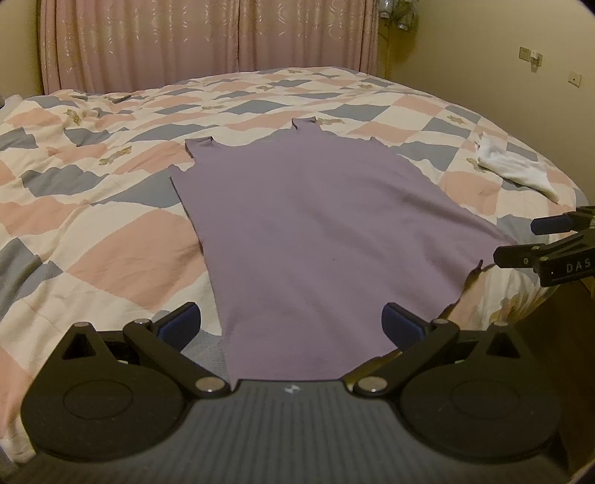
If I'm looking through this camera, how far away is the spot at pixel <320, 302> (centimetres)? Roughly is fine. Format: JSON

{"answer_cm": 23}

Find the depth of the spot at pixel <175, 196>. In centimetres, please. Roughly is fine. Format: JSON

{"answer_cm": 34}

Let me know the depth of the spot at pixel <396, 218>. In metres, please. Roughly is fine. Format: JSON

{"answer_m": 0.33}

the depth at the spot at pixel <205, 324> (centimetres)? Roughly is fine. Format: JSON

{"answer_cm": 22}

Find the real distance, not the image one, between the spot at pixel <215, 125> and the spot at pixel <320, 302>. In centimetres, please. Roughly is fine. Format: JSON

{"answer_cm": 53}

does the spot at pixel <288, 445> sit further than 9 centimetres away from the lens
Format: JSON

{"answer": false}

